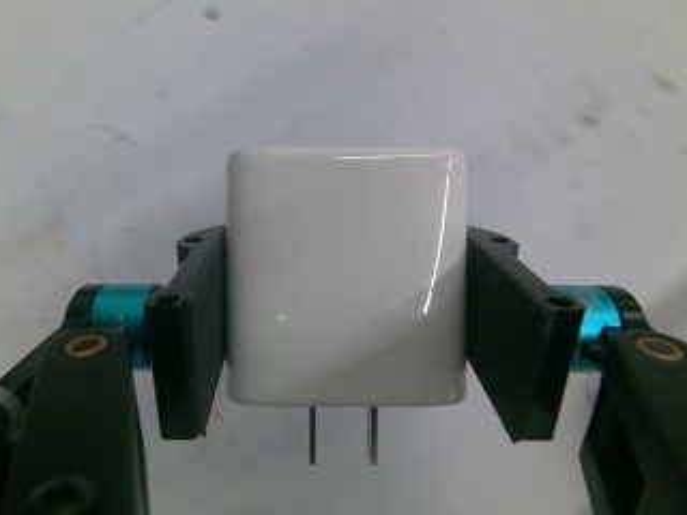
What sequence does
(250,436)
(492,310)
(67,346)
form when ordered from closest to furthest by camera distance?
(67,346) → (492,310) → (250,436)

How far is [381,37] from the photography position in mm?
176

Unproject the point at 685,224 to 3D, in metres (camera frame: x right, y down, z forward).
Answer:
(0.122, -0.012, 0.178)

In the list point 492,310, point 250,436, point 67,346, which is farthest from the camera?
point 250,436

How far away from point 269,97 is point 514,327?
127 millimetres

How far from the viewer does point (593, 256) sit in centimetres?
17.5

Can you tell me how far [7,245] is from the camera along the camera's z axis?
15.8cm

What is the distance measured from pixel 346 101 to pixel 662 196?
0.391 feet

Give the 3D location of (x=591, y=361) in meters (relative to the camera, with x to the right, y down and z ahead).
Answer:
(0.041, 0.017, 0.082)

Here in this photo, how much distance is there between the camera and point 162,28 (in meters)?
0.17

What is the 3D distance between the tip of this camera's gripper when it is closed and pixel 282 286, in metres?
0.02

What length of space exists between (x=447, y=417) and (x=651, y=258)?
0.304ft

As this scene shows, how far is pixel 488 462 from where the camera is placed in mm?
166

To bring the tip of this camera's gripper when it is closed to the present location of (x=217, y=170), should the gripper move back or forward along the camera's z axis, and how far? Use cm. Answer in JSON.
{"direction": "forward", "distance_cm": 5.3}

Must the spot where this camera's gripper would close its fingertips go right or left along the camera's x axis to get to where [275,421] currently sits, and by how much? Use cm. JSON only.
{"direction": "left", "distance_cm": 2.3}

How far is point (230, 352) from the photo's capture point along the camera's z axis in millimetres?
95

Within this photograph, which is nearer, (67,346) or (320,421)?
(67,346)

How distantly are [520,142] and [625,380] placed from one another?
0.412ft

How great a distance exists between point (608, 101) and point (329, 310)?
0.489ft

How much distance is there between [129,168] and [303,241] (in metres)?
0.10

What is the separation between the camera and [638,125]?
0.18 m

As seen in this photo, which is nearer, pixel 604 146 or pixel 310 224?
pixel 310 224

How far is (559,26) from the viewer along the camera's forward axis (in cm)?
18.1

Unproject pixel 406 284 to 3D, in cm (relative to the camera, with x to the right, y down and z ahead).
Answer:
(1.2, 0.5, 9.4)

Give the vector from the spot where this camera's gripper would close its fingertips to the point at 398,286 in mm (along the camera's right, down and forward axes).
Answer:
(12, -2, -20)

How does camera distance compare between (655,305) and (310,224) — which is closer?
(310,224)

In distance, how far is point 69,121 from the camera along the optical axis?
0.535 ft
